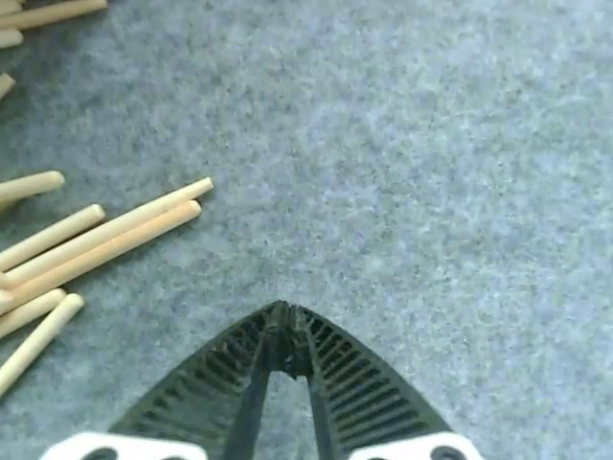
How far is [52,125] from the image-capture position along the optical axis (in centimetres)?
14.9

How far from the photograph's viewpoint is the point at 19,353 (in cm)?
13.0

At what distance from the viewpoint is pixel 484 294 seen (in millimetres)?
138

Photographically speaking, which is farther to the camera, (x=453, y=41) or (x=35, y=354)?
(x=453, y=41)

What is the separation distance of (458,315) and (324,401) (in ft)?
0.215

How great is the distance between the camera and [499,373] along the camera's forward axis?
5.28 inches

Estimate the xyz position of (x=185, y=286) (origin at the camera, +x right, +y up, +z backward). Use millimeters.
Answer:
(-43, -18, -139)

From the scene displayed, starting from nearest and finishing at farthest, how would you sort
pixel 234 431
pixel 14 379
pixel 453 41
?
pixel 234 431
pixel 14 379
pixel 453 41

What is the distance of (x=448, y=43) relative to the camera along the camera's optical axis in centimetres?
15.3

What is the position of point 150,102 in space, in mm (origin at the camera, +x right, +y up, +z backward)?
(-58, 45, -151)

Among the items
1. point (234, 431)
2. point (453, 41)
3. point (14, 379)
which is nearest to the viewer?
point (234, 431)

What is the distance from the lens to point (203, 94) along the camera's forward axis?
15.1 cm

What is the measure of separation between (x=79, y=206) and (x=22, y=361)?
51mm

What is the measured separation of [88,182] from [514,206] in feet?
0.467

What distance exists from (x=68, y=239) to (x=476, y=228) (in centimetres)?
13.2

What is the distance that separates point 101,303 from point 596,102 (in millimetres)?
179

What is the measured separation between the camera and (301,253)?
141 mm

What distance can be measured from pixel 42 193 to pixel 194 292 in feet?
0.204

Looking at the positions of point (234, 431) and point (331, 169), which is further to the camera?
point (331, 169)

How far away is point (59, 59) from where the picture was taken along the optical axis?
0.154 metres

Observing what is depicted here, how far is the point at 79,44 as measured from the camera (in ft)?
0.508

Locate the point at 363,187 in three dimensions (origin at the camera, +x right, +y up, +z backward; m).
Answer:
(0.015, 0.014, -0.145)

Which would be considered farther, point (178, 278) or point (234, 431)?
point (178, 278)
